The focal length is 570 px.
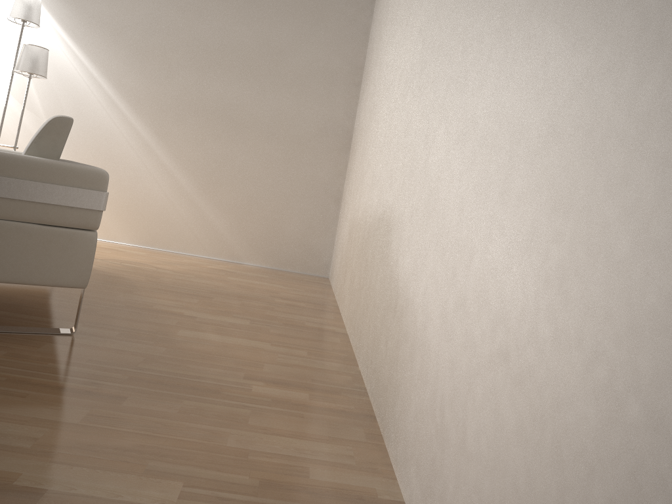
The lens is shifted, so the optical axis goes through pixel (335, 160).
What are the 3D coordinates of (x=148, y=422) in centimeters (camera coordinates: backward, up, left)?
(-138, -63, 45)

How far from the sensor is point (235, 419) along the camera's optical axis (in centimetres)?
149

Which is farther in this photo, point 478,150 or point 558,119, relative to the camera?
point 478,150

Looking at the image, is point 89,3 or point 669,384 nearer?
point 669,384

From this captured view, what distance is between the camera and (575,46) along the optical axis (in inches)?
30.1

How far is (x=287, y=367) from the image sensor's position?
2.01 m

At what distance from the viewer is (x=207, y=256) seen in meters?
4.51

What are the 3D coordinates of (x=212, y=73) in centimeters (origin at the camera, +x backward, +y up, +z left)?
(-460, 70, 99)

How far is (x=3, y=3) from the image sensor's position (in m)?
4.54

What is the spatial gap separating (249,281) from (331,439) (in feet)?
7.68

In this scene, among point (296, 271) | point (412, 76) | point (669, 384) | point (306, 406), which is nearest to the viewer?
point (669, 384)

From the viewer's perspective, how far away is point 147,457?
1213 mm

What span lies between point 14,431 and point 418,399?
869 mm

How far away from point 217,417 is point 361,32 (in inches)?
145

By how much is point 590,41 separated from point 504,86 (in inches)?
12.2

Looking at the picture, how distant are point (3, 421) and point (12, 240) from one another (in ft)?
2.12

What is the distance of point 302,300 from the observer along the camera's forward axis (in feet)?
11.1

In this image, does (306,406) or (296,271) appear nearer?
(306,406)

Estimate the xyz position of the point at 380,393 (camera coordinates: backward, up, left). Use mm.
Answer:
(-1676, -680, -129)

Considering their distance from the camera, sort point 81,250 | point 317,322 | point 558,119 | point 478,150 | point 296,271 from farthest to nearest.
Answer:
point 296,271 > point 317,322 > point 81,250 > point 478,150 > point 558,119

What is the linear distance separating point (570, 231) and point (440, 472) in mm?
579

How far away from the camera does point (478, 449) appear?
86cm

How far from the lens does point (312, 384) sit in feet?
6.14
